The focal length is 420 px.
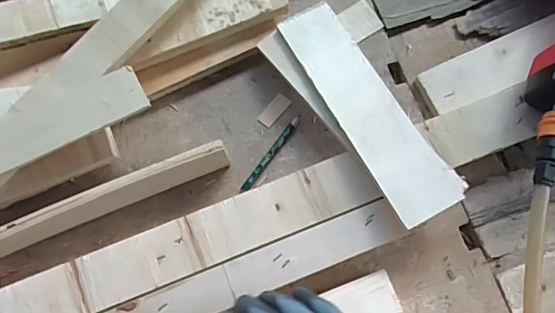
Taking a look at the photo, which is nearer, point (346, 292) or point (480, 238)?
point (346, 292)

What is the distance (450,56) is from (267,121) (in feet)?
0.681

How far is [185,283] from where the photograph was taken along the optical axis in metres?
0.366

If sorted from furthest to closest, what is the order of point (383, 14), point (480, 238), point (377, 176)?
point (383, 14) → point (480, 238) → point (377, 176)

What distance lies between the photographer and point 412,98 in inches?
17.12

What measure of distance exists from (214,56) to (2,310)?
298 mm

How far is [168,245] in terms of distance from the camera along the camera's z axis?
0.372 m

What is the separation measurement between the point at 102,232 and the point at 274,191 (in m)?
0.175

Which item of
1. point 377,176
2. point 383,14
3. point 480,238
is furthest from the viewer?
point 383,14

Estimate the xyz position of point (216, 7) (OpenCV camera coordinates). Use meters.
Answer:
(-0.061, -0.150, 0.422)

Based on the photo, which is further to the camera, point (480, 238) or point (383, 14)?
point (383, 14)

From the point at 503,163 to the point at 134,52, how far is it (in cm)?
37.7

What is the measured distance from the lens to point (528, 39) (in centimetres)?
42.9

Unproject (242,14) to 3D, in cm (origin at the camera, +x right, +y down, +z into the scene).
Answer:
(-3.5, -14.1, 41.9)

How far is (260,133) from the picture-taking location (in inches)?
16.86

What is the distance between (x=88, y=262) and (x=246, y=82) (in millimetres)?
228

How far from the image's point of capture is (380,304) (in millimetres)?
361

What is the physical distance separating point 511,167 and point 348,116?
7.03 inches

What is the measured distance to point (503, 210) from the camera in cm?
40.5

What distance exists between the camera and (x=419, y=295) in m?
0.393

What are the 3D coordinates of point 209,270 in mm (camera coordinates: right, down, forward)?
(-59, 100, 368)

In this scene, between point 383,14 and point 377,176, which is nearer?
point 377,176

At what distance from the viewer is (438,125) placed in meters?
0.394
